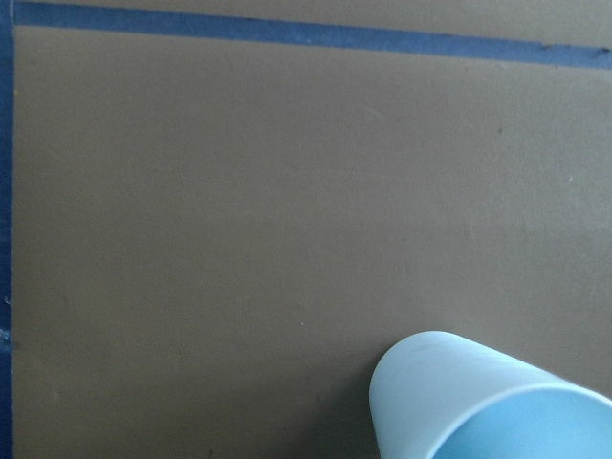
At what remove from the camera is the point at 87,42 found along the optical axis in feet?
0.60

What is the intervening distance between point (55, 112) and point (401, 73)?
148 mm

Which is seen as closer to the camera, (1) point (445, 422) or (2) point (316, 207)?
(1) point (445, 422)

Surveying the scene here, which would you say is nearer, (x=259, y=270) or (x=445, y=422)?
(x=445, y=422)

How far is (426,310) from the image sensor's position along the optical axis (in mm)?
205

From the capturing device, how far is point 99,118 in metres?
0.19

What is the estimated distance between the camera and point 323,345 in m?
0.20

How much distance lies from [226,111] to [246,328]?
95mm

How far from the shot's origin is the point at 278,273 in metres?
0.20

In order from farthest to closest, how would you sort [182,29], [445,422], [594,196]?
[594,196], [182,29], [445,422]

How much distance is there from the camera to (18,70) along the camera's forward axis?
182 millimetres

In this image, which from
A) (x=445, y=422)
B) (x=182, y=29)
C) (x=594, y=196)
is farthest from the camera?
(x=594, y=196)

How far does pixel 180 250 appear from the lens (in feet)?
0.63

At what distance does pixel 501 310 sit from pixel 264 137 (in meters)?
0.14

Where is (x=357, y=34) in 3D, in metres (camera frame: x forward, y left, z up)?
(0.195, -0.022, 0.087)

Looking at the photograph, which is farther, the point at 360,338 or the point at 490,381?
the point at 360,338

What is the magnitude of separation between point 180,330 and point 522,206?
0.543 ft

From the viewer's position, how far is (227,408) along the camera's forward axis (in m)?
0.20

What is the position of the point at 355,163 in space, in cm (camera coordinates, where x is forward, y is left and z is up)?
(19.8, -2.2, 3.1)

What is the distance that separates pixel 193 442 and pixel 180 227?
3.76 inches

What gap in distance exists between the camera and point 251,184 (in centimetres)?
19.4

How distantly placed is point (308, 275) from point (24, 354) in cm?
12.5

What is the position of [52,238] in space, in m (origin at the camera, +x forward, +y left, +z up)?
(0.186, 0.107, -0.003)
